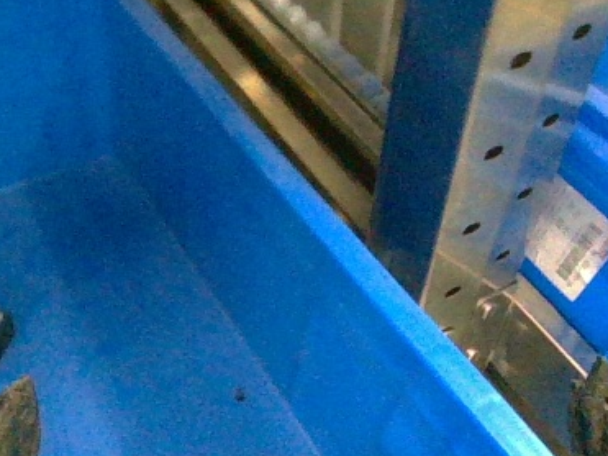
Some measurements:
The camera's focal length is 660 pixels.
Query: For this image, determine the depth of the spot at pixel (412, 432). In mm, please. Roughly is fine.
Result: 305 mm
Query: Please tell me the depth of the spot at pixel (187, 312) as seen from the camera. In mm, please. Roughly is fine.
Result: 479 mm
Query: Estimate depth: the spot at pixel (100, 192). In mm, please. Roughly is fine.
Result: 560 mm
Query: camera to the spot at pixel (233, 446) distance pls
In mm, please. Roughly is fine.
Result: 406 mm
